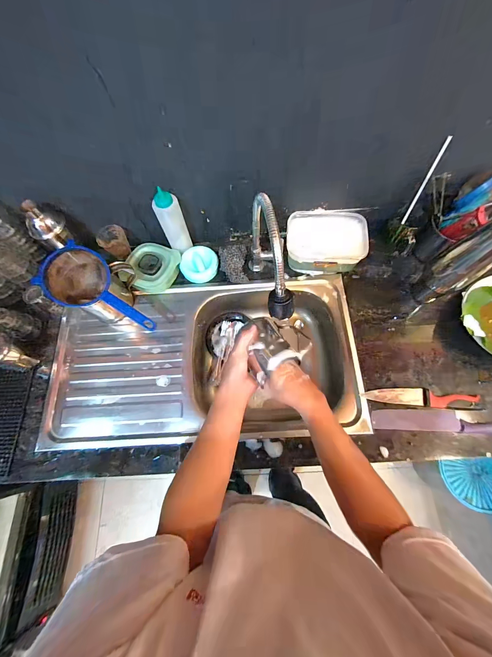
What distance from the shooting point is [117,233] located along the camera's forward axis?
70.9cm

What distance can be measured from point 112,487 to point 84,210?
49.94 inches

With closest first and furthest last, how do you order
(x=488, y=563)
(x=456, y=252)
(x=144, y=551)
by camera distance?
(x=144, y=551), (x=456, y=252), (x=488, y=563)

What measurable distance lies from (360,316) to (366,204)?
0.287 m

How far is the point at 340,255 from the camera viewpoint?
0.675m

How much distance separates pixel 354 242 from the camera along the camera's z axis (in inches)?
26.54

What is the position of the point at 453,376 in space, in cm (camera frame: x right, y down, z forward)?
(48.7, 11.3, 61.8)

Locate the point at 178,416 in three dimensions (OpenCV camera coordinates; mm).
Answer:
(-157, 204, 609)

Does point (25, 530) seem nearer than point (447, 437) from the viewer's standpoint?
No

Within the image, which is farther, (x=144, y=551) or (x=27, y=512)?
(x=27, y=512)

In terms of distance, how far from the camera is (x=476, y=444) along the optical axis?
54.0cm

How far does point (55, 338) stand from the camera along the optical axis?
2.240 feet

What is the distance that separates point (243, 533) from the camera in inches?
13.43

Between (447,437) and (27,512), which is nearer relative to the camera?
(447,437)

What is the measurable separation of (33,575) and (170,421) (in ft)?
3.361

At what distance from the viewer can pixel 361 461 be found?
37.9 centimetres

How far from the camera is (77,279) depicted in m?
0.610

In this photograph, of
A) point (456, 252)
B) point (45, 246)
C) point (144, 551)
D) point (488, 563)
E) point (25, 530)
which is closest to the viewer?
point (144, 551)

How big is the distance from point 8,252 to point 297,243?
0.710 meters

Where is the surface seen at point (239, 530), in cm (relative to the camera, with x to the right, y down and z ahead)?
(-0.8, 26.5, 34.5)

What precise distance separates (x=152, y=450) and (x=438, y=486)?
1.460 metres

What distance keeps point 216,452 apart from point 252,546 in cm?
12.8

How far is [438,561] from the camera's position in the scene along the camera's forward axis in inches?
11.68
